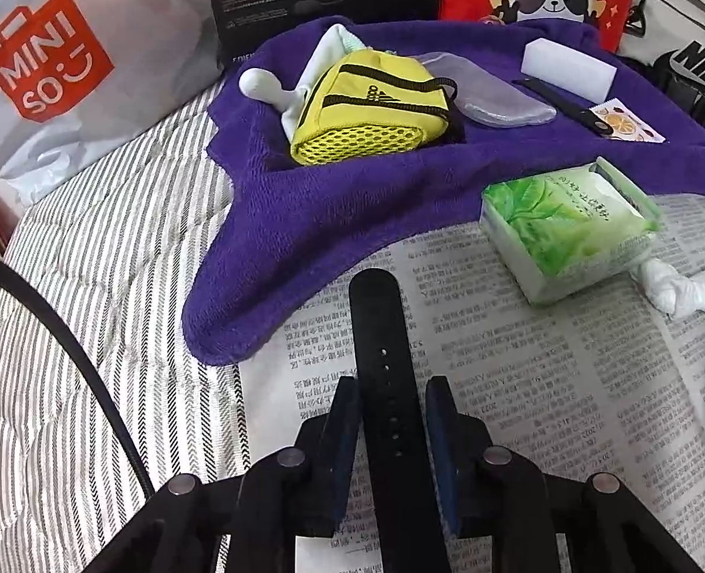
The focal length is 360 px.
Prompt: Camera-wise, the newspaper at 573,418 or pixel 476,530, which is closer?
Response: Pixel 476,530.

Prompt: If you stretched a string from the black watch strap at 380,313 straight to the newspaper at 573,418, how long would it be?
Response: 3.3 inches.

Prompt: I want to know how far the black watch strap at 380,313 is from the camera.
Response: 5.4 inches.

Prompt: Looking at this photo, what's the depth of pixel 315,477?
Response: 2.8 inches.

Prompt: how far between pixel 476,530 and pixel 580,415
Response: 3.1 inches.

